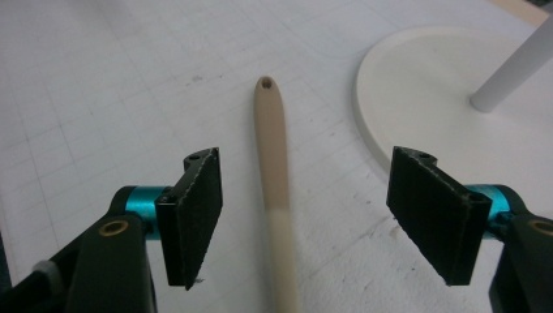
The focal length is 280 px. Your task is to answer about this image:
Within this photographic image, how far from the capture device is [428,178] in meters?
0.080

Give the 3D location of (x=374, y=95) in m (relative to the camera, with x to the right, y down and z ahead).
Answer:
(0.079, -0.048, 0.227)

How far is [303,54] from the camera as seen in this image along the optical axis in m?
0.269

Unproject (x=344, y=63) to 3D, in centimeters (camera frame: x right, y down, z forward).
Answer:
(6.4, -8.7, 26.5)

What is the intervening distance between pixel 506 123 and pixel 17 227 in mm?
350

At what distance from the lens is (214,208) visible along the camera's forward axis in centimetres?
9.1

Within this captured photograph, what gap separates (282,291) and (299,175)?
0.253 feet

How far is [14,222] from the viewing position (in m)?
0.180

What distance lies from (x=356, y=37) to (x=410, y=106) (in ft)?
0.346

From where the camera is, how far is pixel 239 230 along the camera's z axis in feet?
0.596

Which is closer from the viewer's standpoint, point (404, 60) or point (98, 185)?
point (98, 185)

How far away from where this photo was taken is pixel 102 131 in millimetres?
217

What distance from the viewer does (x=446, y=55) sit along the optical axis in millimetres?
256

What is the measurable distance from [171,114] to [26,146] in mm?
106

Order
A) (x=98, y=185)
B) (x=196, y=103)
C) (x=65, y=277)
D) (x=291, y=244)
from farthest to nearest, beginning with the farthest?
(x=196, y=103)
(x=98, y=185)
(x=291, y=244)
(x=65, y=277)

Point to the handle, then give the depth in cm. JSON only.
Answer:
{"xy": [274, 176], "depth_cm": 19.4}

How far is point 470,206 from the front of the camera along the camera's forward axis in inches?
2.59

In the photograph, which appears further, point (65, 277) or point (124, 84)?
point (124, 84)
